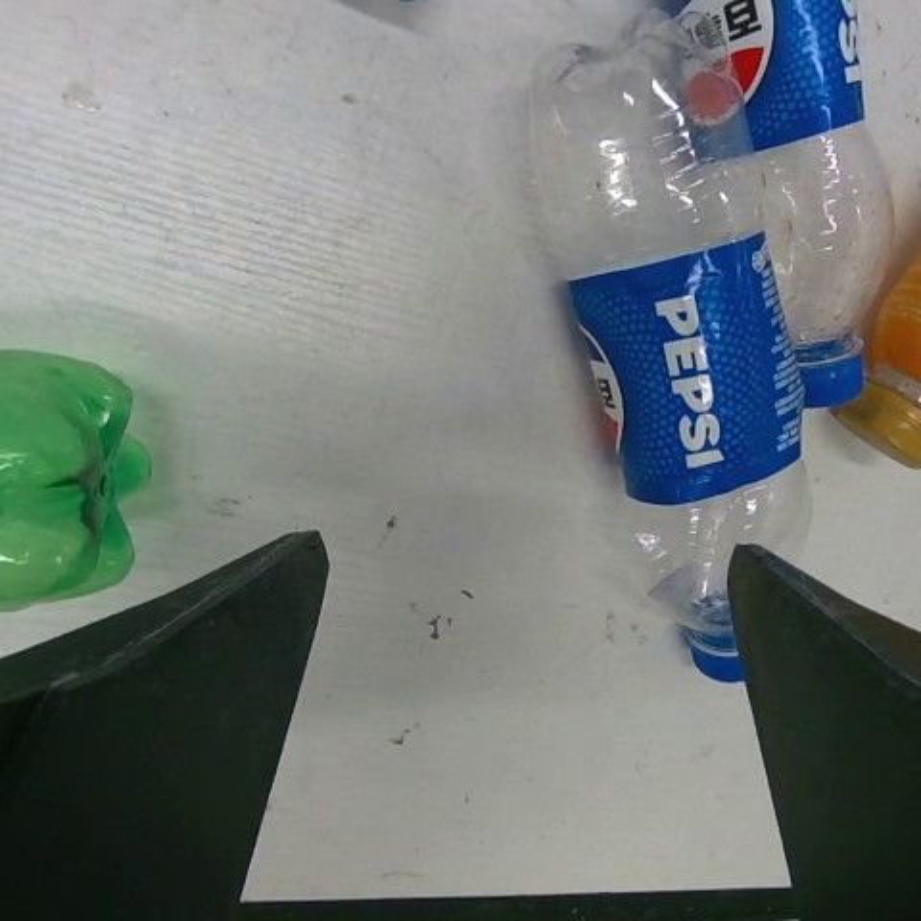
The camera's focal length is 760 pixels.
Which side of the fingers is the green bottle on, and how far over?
10.5 centimeters left
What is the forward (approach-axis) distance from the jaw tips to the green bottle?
2.1 centimeters
